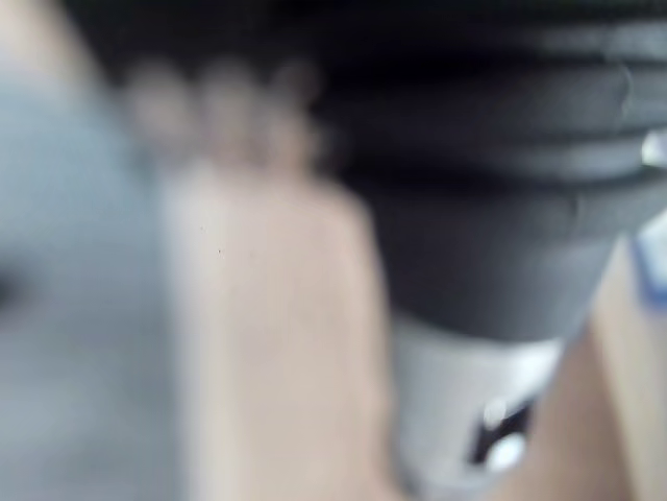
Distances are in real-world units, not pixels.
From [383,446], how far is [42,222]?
0.406 metres

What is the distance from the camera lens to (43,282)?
32.1 cm

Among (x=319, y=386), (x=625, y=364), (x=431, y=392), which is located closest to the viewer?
(x=431, y=392)

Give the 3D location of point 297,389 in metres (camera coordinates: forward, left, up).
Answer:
(0.121, 0.017, -0.050)

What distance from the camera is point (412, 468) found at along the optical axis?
98mm

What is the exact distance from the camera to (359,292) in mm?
109

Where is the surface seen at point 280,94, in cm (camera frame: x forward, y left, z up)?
(7.2, 1.4, 3.8)

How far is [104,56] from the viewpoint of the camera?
3.22 inches

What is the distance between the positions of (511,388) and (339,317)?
5.5 centimetres

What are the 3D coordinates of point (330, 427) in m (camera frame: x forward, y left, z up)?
(0.129, 0.005, -0.068)

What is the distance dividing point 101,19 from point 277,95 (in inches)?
1.81

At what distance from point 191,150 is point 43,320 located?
348mm

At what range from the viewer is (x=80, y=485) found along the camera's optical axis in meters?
0.312

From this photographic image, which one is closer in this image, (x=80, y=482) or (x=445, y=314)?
(x=445, y=314)

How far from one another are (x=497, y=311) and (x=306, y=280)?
6.0 centimetres

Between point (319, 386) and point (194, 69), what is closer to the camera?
point (194, 69)

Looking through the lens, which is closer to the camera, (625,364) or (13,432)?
(625,364)

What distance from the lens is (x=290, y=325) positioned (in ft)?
0.365

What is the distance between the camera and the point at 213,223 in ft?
0.346

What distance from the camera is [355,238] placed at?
0.343ft

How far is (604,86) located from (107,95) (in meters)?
0.117

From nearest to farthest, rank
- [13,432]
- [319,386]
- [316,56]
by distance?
[316,56], [319,386], [13,432]

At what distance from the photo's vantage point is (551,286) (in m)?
0.064
